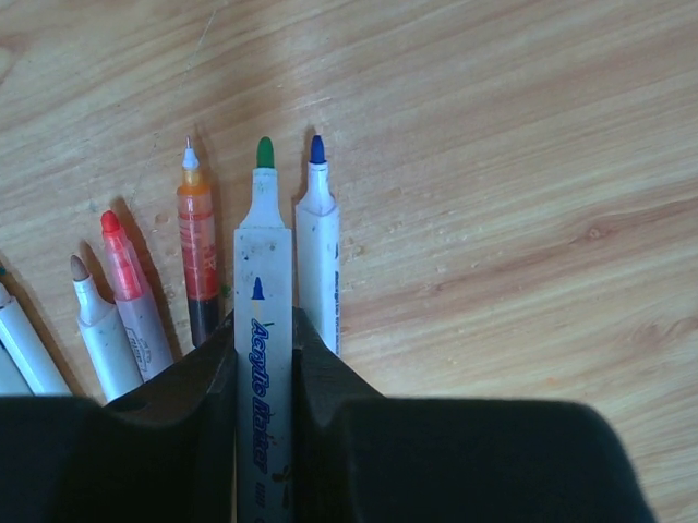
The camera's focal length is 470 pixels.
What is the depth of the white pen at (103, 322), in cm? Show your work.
True size: about 1.1 cm
Endpoints: (81, 331), (119, 317)
Size in the image = sqrt((119 - 81)^2 + (331 - 317)^2) = 40 px
Depth = focal length * true size / size in the image = 470 * 1.1 / 40 = 12.9 cm
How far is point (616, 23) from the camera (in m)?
0.124
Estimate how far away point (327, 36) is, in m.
0.118
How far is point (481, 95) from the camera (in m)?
0.129
